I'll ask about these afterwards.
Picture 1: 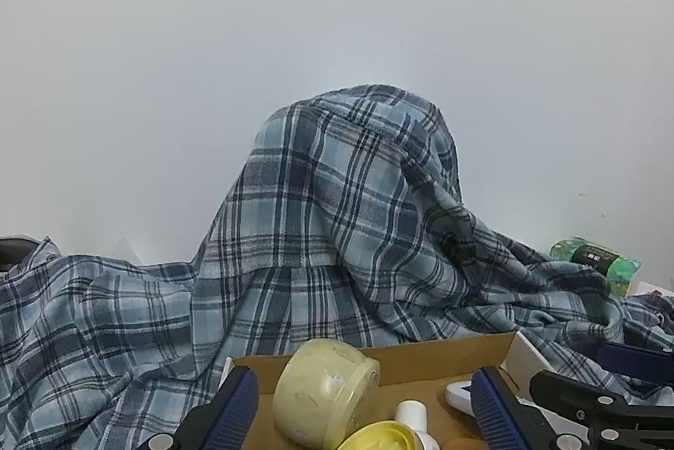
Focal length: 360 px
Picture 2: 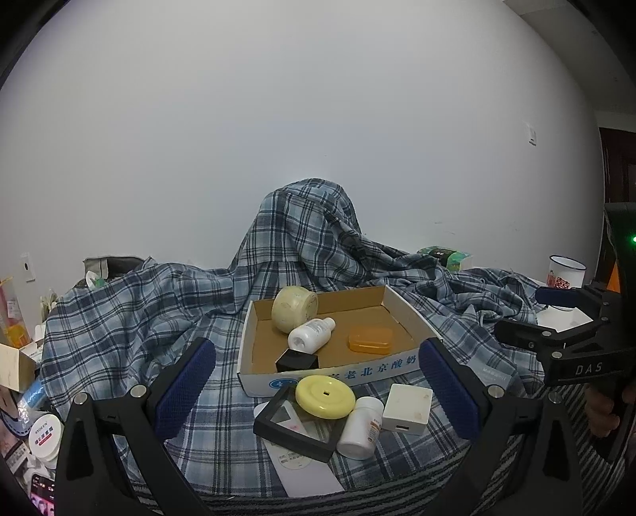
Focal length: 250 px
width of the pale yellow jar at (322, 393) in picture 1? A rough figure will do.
50 mm
